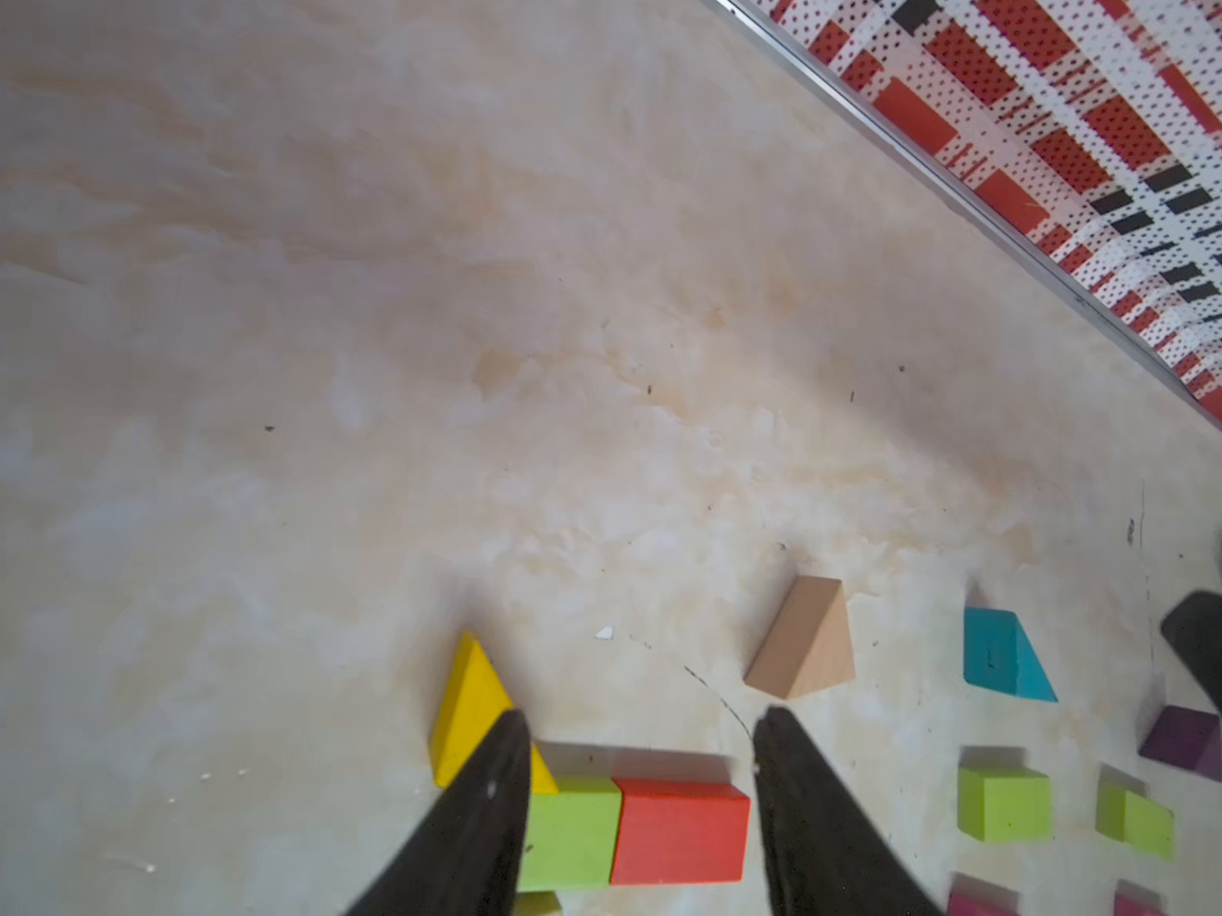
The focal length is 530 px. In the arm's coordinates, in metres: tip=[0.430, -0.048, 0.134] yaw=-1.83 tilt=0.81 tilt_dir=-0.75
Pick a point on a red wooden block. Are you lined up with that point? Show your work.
Red wooden block: pixel (682, 829)
Going straight down, the gripper lands at: (502, 651)
Gap right in the image ≈ 0.070 m
Gap up in the image ≈ -0.064 m
Image right, in the arm's axes = (cos(yaw), sin(yaw)) = (cos(-1.83), sin(-1.83)) = (-0.256, -0.967)
Image up, in the arm's axes = (-sin(yaw), cos(yaw)) = (0.967, -0.256)
Move = gap right × image right + gap up × image up = 0.070 × (-0.256, -0.967) + (-0.064) × (0.967, -0.256) = (-0.080, -0.051) m
Goal = tip + move = (0.430, -0.048) + (-0.080, -0.051) = (0.350, -0.099) m
Distance to move = √((-0.080)² + (-0.051)²) = 0.095 m
Lined up (within 0.02 m)? 0.095 ≥ 0.02, so no
